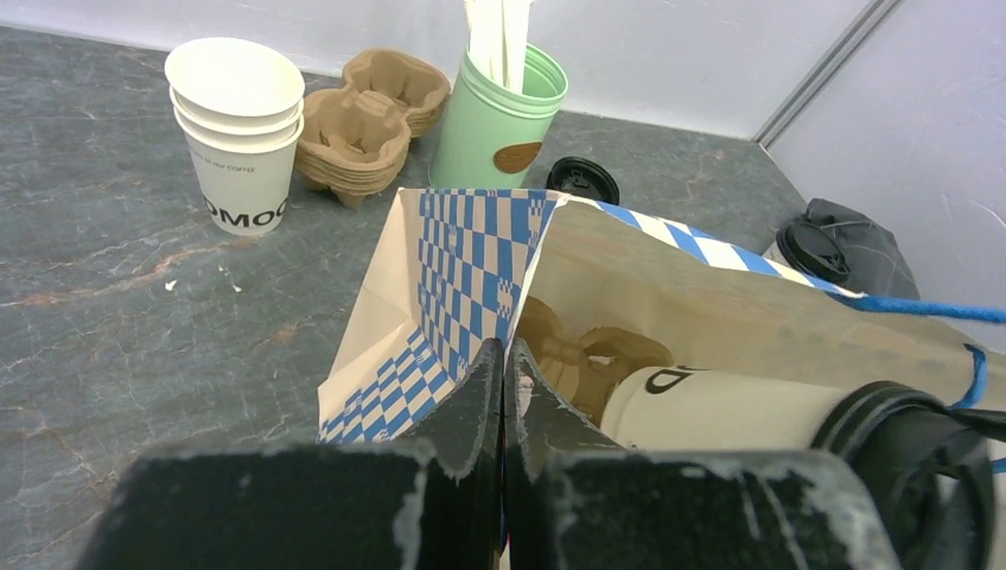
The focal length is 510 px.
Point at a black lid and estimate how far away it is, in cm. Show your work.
Position in the image: (578, 177)
Opposite edges: (552, 169), (617, 186)
Size in the image = sqrt((617 - 552)^2 + (186 - 169)^2) = 67 px
Real size: about 8.6 cm
Depth = focal length * real size / size in the image = 510 * 8.6 / 67 = 65.5 cm
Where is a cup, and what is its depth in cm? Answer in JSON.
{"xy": [242, 172], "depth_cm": 38.9}
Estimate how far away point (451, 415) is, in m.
0.091
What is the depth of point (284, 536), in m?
0.030
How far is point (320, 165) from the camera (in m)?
0.454
